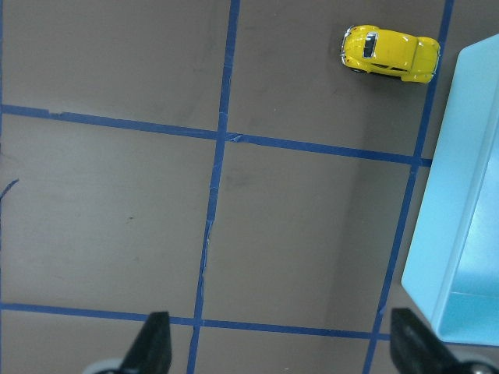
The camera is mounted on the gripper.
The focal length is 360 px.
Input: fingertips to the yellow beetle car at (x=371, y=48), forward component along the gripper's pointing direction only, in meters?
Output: 0.24 meters
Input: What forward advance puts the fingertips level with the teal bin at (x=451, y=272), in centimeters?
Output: 20 centimeters
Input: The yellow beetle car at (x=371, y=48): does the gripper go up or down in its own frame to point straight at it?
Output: up
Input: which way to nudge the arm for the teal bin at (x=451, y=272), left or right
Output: right
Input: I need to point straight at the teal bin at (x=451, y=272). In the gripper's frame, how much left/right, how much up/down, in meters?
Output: right by 0.19 meters, down by 0.05 meters
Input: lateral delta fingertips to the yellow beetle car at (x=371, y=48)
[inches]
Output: right by 4 inches
